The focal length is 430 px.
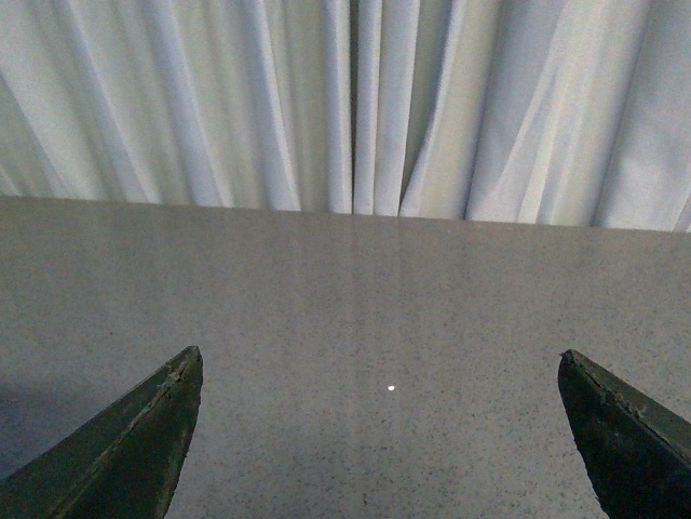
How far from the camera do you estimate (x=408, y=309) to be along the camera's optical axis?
48.5 cm

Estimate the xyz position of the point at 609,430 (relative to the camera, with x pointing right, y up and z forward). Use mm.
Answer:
(51, -32, 82)

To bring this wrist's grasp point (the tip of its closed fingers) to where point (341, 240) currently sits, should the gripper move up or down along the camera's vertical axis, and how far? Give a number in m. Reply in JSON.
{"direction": "up", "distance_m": 0.058}

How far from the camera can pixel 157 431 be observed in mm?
78

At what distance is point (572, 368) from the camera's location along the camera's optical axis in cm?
9.4

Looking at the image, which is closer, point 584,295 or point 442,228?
point 584,295

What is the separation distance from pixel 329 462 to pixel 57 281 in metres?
0.45

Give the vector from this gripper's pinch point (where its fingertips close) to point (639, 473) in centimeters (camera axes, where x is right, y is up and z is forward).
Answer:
(4.4, -1.4, -2.5)

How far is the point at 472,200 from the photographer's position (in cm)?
65.2

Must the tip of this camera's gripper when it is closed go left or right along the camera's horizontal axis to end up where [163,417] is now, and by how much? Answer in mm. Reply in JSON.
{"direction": "left", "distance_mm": 42}

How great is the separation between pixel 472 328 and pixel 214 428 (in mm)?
273

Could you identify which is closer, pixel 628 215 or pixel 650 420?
pixel 650 420

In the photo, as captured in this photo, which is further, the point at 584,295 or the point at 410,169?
the point at 410,169

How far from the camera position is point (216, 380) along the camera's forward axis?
0.40 metres

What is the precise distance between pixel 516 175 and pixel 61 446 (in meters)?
0.62

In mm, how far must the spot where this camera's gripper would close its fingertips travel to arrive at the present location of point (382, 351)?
337

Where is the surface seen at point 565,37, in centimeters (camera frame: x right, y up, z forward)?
(24.7, 25.6, 47.9)

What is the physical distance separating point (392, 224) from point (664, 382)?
39.6 cm

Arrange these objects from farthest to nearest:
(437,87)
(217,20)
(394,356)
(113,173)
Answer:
(113,173)
(217,20)
(437,87)
(394,356)

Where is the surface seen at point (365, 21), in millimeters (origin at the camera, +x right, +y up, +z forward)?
(24, 299, 524)

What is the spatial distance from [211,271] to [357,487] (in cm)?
35.1

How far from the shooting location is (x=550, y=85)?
1.687 feet

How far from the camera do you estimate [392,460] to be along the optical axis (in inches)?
12.89

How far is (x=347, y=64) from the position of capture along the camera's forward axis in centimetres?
56.4

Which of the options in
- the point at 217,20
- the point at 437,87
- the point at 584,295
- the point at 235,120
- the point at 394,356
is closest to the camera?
the point at 394,356

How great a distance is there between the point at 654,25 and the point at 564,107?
0.393ft

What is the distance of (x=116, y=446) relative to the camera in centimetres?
6.8
